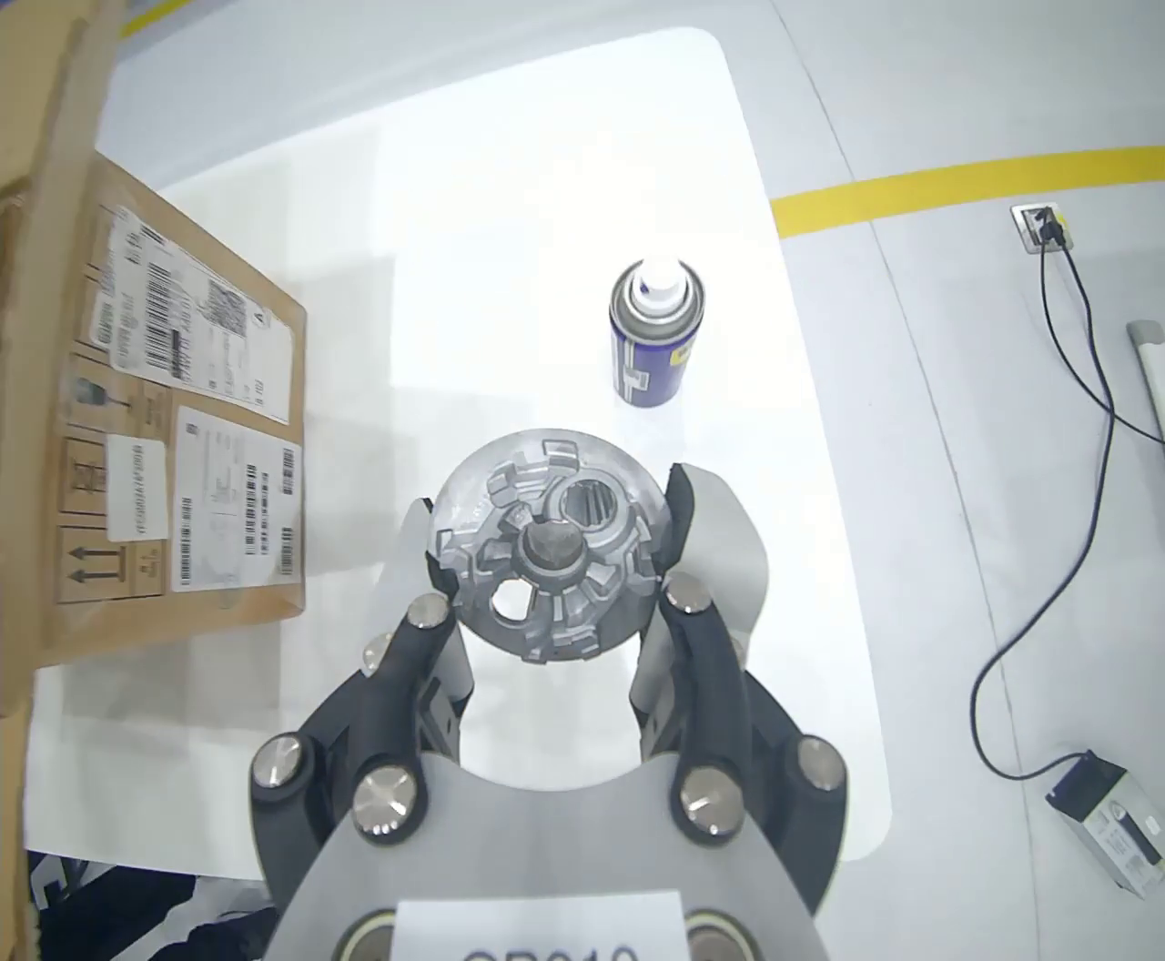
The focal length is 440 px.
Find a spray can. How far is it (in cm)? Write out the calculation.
Pixel: (652, 345)
Edge pixels: (612, 332), (698, 332)
Size in the image = 698 - 612 = 86 px
Physical size ≈ 4.1 cm
Distance from the camera = focal length × physical size / size in the image = 440 × 4.1 / 86 = 21.0 cm
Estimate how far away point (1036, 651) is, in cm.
74.5
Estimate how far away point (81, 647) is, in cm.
17.5
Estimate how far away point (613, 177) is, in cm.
30.9
